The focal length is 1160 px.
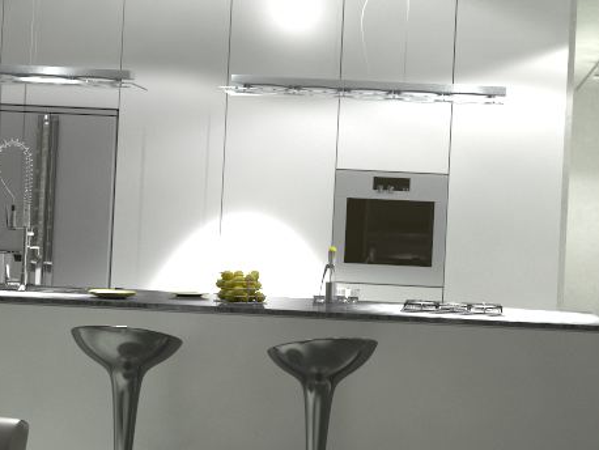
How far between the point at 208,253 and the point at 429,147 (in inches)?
59.9

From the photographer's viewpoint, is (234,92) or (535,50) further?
(535,50)

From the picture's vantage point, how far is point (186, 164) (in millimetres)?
7336

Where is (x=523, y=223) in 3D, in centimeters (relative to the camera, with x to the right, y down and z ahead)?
(138, -1, 704)

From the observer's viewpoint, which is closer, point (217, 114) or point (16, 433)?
point (16, 433)

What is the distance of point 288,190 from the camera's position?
23.8ft

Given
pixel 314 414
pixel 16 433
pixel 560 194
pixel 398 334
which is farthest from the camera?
pixel 560 194

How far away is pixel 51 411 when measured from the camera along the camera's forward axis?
5.47 meters

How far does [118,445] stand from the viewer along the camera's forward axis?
496 cm

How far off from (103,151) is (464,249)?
91.2 inches

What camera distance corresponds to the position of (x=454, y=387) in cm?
521

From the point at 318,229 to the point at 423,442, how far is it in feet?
7.37

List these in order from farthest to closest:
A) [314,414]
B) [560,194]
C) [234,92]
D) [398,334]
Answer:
[560,194] → [234,92] → [398,334] → [314,414]

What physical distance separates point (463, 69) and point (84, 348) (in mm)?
3254

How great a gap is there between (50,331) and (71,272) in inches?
76.6

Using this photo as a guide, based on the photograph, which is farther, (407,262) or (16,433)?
(407,262)

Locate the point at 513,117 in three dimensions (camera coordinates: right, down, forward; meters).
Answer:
(1.32, -0.67, 7.05)

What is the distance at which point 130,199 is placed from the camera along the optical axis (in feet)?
24.2

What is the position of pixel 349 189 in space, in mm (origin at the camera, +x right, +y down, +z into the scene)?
(314, -222, 7189)

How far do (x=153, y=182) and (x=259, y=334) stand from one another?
2.28 meters

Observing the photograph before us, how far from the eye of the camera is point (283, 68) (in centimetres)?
725

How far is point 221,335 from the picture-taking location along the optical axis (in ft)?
17.6

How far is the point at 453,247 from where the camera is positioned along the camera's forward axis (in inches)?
280
